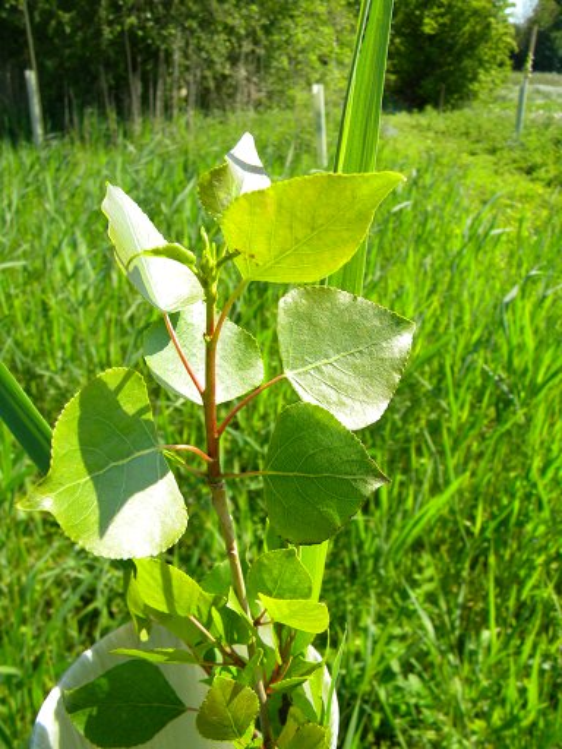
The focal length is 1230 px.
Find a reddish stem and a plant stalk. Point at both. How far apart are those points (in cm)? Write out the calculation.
Reddish stem: pixel (182, 354), depth ~ 57.6 cm
Plant stalk: pixel (221, 496), depth ~ 59.6 cm
Difference across the image ~ 7.0 cm
Depth difference = 59.6 - 57.6 = 2.0 cm
Total distance = sqrt(difference across the image**2 + depth difference**2) = sqrt(7.0**2 + 2.0**2) = 7.3 cm
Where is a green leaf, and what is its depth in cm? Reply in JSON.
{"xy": [111, 473], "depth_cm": 52.7}
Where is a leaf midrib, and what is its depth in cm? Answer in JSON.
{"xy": [104, 470], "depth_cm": 52.5}
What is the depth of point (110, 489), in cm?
52.5
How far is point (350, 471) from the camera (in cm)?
54.4
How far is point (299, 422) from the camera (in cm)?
55.7
